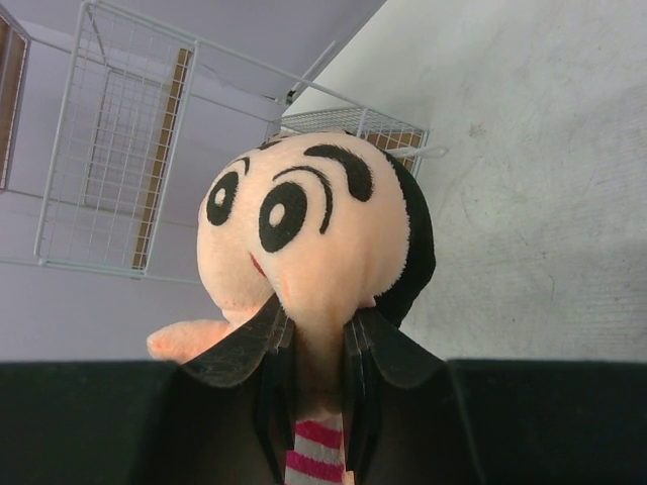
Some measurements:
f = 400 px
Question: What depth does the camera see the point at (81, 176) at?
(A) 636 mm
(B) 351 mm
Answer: A

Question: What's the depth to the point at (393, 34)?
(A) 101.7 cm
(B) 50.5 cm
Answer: B

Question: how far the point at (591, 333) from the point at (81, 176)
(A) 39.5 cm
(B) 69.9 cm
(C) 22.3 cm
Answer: B

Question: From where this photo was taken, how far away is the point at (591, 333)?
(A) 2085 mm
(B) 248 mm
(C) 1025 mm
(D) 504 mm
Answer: B

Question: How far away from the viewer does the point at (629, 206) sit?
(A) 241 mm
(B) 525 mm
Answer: A

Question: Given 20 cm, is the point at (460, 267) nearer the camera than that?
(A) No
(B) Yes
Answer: A

